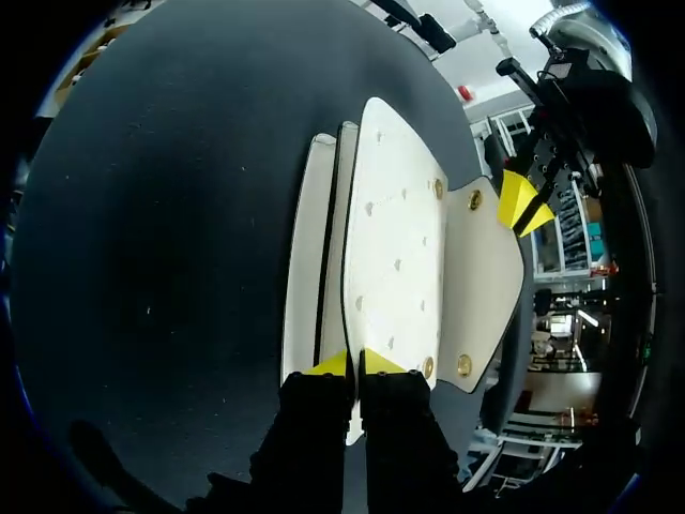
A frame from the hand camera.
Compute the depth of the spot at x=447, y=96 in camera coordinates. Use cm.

Seen from the camera, the spot at x=447, y=96 lies at a depth of 42.4 centimetres.

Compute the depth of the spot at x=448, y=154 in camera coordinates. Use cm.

Seen from the camera, the spot at x=448, y=154 lies at a depth of 33.5 centimetres.

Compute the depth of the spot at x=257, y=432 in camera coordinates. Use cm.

Seen from the camera, the spot at x=257, y=432 lies at a depth of 11.0 centimetres.

